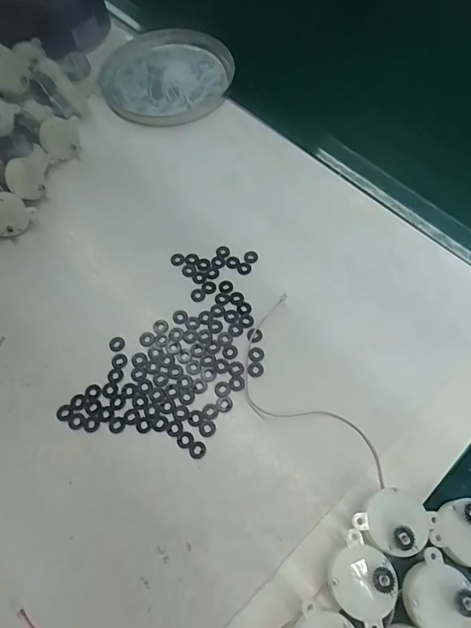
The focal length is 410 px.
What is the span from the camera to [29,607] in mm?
223

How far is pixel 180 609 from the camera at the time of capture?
22.1 cm

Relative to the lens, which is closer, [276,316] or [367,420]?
[367,420]

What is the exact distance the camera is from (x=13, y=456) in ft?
0.835

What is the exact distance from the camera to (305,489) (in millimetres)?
247

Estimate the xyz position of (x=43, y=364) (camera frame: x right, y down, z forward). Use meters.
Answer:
(-0.132, 0.035, 0.285)

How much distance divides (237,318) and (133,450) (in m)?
0.112

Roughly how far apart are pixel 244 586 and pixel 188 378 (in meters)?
0.124

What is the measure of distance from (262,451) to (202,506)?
1.86 inches

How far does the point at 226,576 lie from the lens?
22.8 cm

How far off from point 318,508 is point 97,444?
14.1 cm

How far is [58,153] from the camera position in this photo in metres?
0.363

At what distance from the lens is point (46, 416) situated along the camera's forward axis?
268 mm

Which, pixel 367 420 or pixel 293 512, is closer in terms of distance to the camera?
pixel 293 512

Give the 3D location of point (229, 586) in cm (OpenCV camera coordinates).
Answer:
(-0.3, 14.8, 22.5)

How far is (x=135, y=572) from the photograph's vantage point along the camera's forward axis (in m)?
0.229

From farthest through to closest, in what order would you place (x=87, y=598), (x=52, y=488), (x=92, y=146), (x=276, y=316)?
(x=92, y=146)
(x=276, y=316)
(x=52, y=488)
(x=87, y=598)

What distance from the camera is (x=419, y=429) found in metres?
0.263

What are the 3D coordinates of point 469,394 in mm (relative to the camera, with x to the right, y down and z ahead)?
(154, 53, 273)

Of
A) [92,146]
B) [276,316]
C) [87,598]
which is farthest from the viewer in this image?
[92,146]

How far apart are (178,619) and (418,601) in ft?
0.399

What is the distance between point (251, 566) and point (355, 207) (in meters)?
0.270
